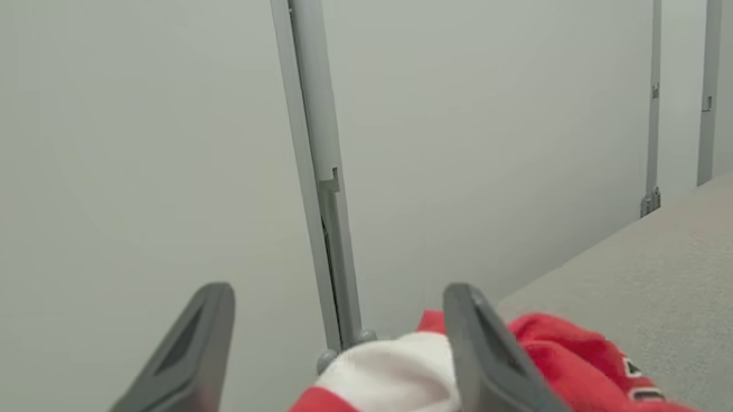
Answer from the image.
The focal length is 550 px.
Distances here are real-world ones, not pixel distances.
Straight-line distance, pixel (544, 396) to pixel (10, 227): 21.9 inches.
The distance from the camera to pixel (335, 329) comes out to 31.2 inches.
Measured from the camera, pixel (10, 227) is 19.7 inches away.
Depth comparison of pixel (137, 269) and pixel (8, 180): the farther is pixel (137, 269).
